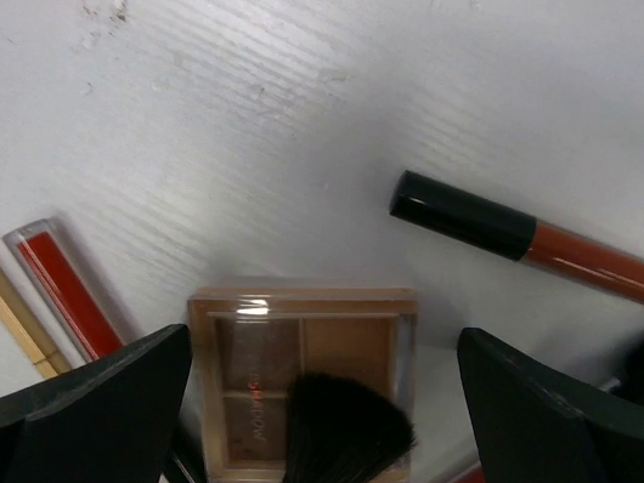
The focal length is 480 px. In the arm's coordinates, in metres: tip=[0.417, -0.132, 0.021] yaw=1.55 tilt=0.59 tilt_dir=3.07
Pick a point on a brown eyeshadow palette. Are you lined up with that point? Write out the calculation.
Brown eyeshadow palette: at (348, 346)
Spot straight below the gripper: (324, 337)
Gap right in the image ≈ 0.007 m
Gap up in the image ≈ -0.001 m
Image right, in the arm's axes = (cos(yaw), sin(yaw)) = (cos(1.55), sin(1.55)) = (0.021, 1.000)
Image up, in the arm's axes = (-sin(yaw), cos(yaw)) = (-1.000, 0.021)
Move = gap right × image right + gap up × image up = 0.007 × (0.021, 1.000) + (-0.001) × (-1.000, 0.021) = (0.001, 0.007) m
New position = tip + move = (0.417, -0.132) + (0.001, 0.007) = (0.418, -0.125) m
Length of the move = √(0.001² + 0.007²) = 0.007 m
Lined up (within 0.02 m)? 0.007 < 0.02, so yes
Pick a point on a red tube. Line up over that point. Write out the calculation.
Red tube: at (62, 287)
Spot straight below the gripper: (324, 337)
Gap right in the image ≈ -0.075 m
Gap up in the image ≈ 0.018 m
Image right, in the arm's axes = (cos(yaw), sin(yaw)) = (cos(1.55), sin(1.55)) = (0.021, 1.000)
Image up, in the arm's axes = (-sin(yaw), cos(yaw)) = (-1.000, 0.021)
Move = gap right × image right + gap up × image up = -0.075 × (0.021, 1.000) + 0.018 × (-1.000, 0.021) = (-0.020, -0.075) m
New position = tip + move = (0.417, -0.132) + (-0.020, -0.075) = (0.397, -0.207) m
Length of the move = √((-0.020)² + (-0.075)²) = 0.078 m
Lined up to begin with (within 0.02 m)? 0.078 ≥ 0.02, so no
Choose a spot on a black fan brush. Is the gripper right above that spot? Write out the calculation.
Black fan brush: at (334, 439)
Spot straight below the gripper: (324, 337)
Gap right in the image ≈ 0.002 m
Gap up in the image ≈ -0.023 m
Image right, in the arm's axes = (cos(yaw), sin(yaw)) = (cos(1.55), sin(1.55)) = (0.021, 1.000)
Image up, in the arm's axes = (-sin(yaw), cos(yaw)) = (-1.000, 0.021)
Move = gap right × image right + gap up × image up = 0.002 × (0.021, 1.000) + (-0.023) × (-1.000, 0.021) = (0.023, 0.002) m
New position = tip + move = (0.417, -0.132) + (0.023, 0.002) = (0.440, -0.130) m
Length of the move = √(0.023² + 0.002²) = 0.023 m
Lined up (within 0.02 m)? 0.023 ≥ 0.02, so no
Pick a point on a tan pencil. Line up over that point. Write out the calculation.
Tan pencil: at (7, 305)
Spot straight below the gripper: (324, 337)
Gap right in the image ≈ -0.097 m
Gap up in the image ≈ 0.011 m
Image right, in the arm's axes = (cos(yaw), sin(yaw)) = (cos(1.55), sin(1.55)) = (0.021, 1.000)
Image up, in the arm's axes = (-sin(yaw), cos(yaw)) = (-1.000, 0.021)
Move = gap right × image right + gap up × image up = -0.097 × (0.021, 1.000) + 0.011 × (-1.000, 0.021) = (-0.013, -0.097) m
New position = tip + move = (0.417, -0.132) + (-0.013, -0.097) = (0.404, -0.229) m
Length of the move = √((-0.013)² + (-0.097)²) = 0.098 m
Lined up to begin with (within 0.02 m)? 0.098 ≥ 0.02, so no
